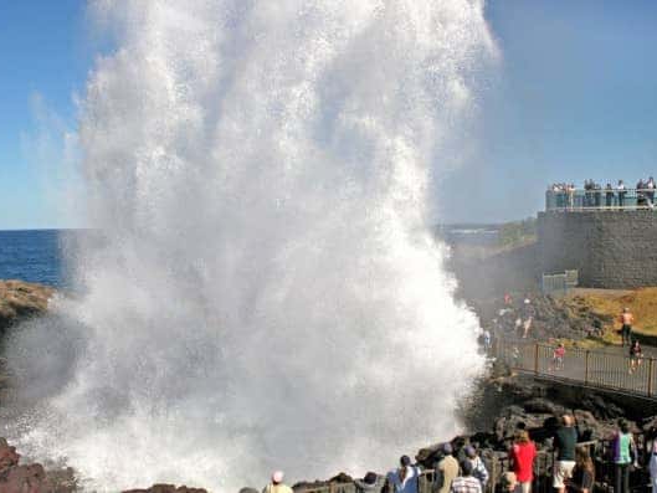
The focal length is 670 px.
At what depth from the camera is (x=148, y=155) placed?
19.7 metres

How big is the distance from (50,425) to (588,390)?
41.5ft

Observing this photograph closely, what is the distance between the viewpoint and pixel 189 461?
1369 cm

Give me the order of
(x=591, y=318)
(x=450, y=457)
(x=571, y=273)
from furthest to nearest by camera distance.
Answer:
(x=571, y=273) > (x=591, y=318) > (x=450, y=457)

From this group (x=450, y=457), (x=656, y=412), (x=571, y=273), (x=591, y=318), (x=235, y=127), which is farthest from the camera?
(x=571, y=273)

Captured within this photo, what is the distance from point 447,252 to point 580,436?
6.79m

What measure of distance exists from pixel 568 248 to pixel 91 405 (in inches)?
834

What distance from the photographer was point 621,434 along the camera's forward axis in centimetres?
884

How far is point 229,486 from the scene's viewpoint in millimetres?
13022

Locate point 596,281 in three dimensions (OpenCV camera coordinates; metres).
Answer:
(11.57, 1.50, 28.46)

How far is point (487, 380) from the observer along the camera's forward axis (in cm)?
1633

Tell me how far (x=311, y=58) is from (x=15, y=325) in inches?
645

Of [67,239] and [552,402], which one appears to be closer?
[552,402]

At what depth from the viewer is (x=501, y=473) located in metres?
9.73

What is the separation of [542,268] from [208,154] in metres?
18.4

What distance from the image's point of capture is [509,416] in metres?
14.2

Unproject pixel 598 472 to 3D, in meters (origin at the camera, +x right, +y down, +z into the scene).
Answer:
(3.99, 3.35, 9.78)

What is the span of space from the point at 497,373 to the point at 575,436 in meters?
7.61

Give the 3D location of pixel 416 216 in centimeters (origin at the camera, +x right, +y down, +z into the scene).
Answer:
(222, -75, 1671)

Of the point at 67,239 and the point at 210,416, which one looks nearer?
the point at 210,416

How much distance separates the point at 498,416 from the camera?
49.8 ft

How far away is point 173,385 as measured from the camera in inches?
635

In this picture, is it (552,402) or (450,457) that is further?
(552,402)
